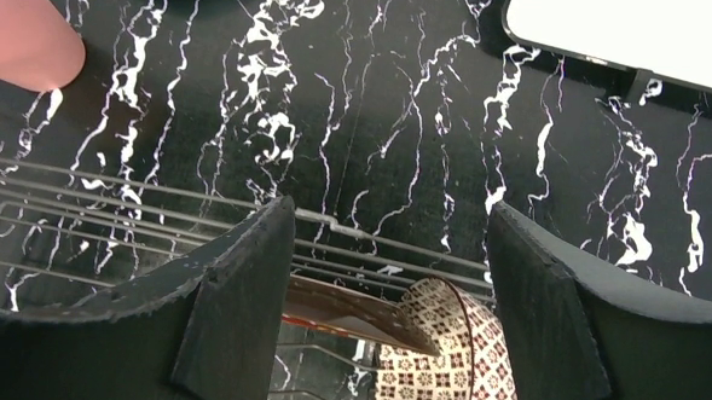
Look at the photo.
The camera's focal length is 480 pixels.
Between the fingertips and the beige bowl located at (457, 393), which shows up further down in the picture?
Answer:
the beige bowl located at (457, 393)
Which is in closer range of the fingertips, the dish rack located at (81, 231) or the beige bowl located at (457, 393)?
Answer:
beige bowl
